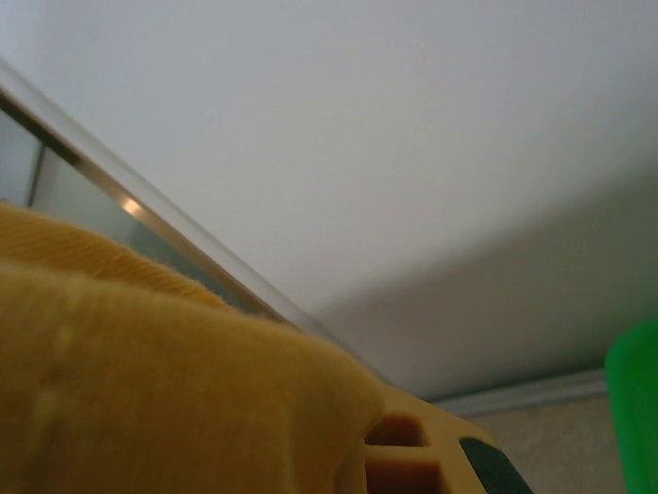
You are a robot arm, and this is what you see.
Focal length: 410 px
### Depth of pixel (53, 178) from the viewer, in inches? Roughly is fine. Just the number.
124

### Guess how far pixel (369, 24) is from the lens. Report lengths in inches. Roughly is fine. Just the number.
18

### how far away is pixel (232, 120) from the camera in this shot
Report lengths in inches. Roughly is fine. Just the number.
24

### Is the distance from the camera to pixel (377, 75) greater than the distance to pixel (600, 306)? Answer yes or no.
no

### How far is pixel (429, 386) from where the picture was taken, in inches? Roughly is fine. Just the number.
36

